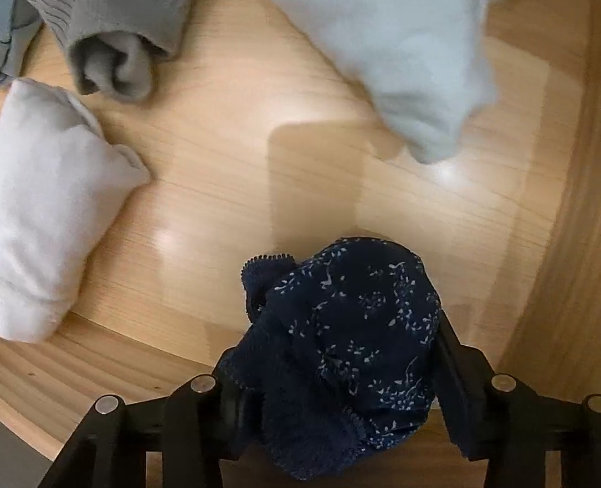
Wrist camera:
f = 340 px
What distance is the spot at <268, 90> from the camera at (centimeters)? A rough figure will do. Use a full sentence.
Looking through the camera, the spot at <268, 90> is about 11 cm away.
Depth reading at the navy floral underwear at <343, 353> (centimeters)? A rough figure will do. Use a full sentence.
The navy floral underwear at <343, 353> lies at roughly 9 cm from the camera.
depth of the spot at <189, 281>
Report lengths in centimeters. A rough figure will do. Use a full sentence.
The distance from the camera to the spot at <189, 281> is 13 cm.
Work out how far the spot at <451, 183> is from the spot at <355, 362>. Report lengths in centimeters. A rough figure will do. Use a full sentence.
The direct distance between the spot at <451, 183> and the spot at <355, 362> works out to 7 cm.
